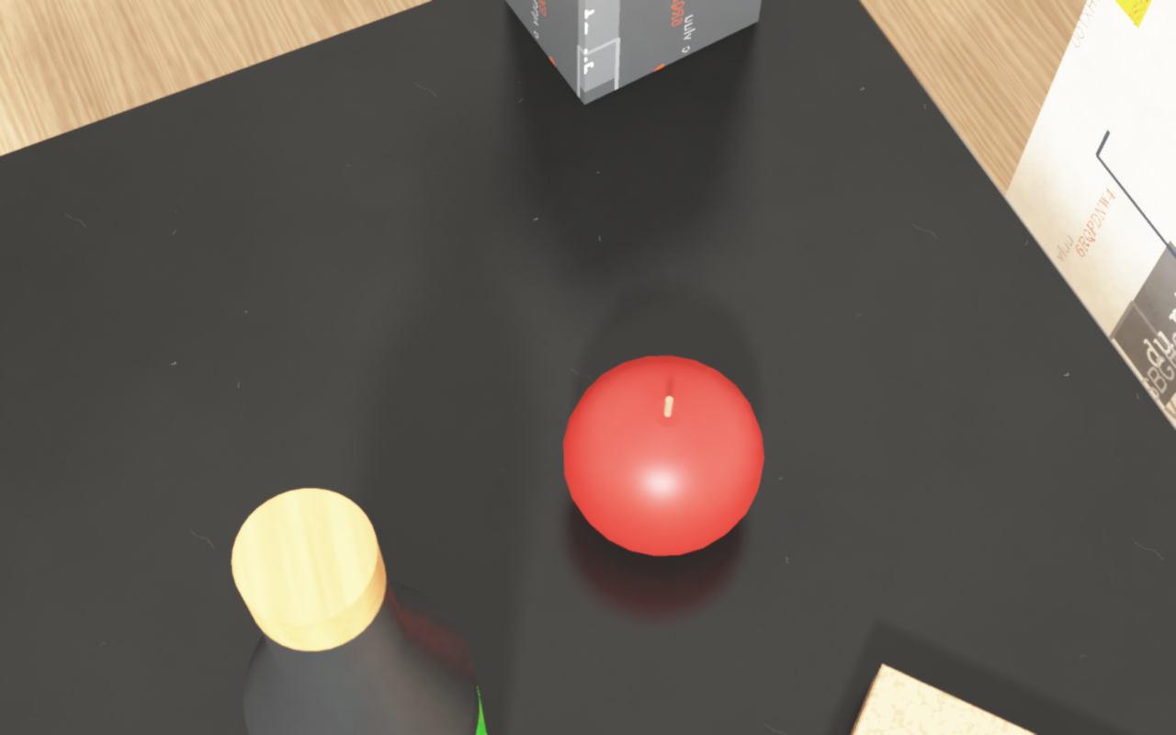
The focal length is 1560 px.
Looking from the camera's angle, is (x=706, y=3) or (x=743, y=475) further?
(x=706, y=3)

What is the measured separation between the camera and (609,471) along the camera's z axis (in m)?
0.526

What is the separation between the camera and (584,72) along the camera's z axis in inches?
25.56

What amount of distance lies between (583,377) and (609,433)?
0.081 metres

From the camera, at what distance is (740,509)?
53.9 cm

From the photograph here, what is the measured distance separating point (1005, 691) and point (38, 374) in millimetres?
380

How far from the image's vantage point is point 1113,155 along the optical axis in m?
1.033

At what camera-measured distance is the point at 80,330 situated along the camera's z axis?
615 mm

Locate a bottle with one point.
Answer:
(344, 630)

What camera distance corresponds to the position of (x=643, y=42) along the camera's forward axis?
2.151ft

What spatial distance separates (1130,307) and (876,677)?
2.103ft

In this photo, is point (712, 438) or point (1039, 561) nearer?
point (712, 438)

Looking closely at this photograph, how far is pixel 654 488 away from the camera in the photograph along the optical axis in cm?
52.1

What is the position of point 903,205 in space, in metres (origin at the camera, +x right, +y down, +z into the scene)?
(0.130, -0.067, 0.646)

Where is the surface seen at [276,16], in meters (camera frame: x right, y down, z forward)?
(-0.357, -0.401, 1.789)

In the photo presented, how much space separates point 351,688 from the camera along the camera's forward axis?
0.357 meters

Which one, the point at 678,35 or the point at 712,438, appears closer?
the point at 712,438

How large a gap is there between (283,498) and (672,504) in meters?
0.215
